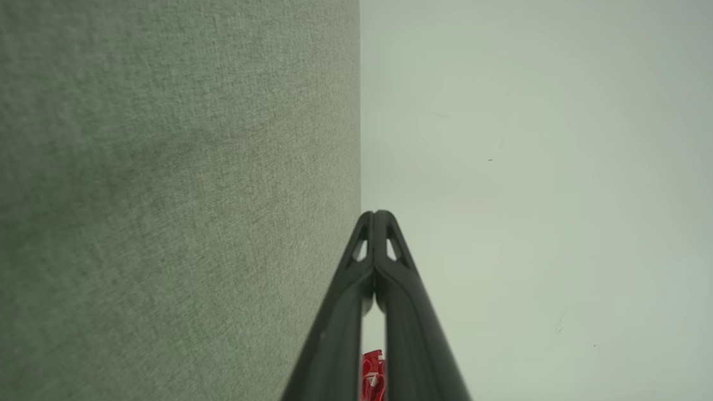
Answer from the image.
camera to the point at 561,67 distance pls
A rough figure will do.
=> Approx. 35 cm
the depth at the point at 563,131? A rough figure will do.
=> Approx. 37 cm
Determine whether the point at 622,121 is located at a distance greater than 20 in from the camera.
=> No
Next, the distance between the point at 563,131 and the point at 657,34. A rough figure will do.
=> Approx. 14 cm
